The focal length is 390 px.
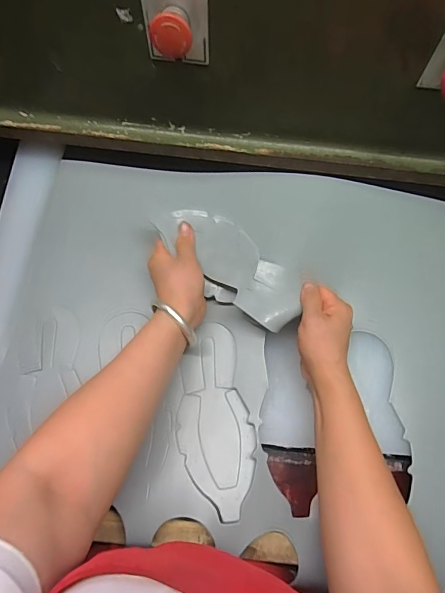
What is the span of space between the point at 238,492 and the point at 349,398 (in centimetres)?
15.1

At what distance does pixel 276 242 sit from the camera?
570mm

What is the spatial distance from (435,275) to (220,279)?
28.3 cm

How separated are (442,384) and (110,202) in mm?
473

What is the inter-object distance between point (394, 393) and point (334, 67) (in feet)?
1.24

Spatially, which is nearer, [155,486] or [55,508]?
[55,508]

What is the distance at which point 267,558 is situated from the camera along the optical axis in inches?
15.88

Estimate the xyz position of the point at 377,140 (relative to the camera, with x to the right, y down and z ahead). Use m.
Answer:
(0.187, -0.187, 0.485)

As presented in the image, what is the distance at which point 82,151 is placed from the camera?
55.6 centimetres

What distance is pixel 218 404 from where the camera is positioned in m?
0.44

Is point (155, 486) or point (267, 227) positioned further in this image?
point (267, 227)

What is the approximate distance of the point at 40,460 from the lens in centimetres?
29.4

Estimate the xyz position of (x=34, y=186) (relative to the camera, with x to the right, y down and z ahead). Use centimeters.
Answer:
(-25.5, -14.7, 54.5)

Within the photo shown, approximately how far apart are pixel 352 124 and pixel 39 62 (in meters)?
0.35

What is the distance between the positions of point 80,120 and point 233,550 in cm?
52.5

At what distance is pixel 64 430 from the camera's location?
0.32m

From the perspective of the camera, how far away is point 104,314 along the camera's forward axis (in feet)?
1.63

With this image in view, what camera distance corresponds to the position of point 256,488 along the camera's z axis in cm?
40.1

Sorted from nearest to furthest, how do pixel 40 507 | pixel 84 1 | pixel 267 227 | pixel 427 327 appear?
pixel 40 507 < pixel 84 1 < pixel 427 327 < pixel 267 227

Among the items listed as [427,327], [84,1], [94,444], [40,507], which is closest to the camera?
[40,507]

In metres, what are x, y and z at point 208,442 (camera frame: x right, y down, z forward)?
(-0.015, 0.161, 0.424)

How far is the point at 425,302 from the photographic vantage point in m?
0.51

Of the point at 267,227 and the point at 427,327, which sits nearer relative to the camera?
the point at 427,327
